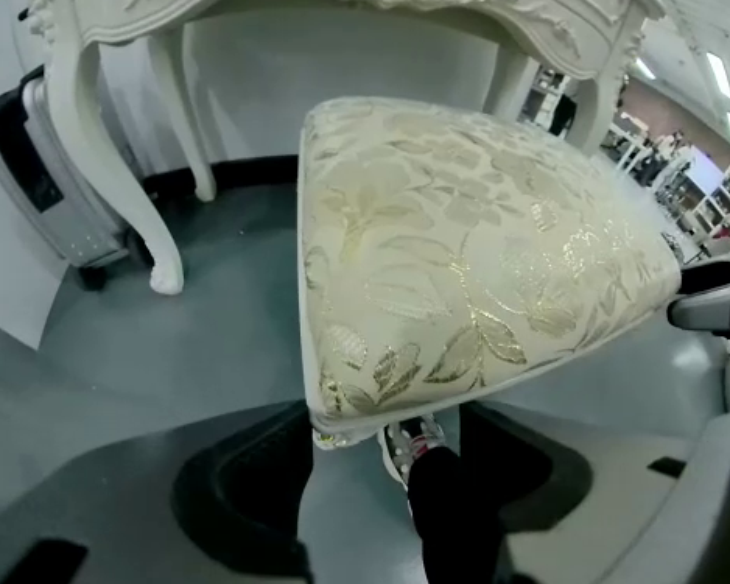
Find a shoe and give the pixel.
(407, 446)

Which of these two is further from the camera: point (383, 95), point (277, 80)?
Point (383, 95)

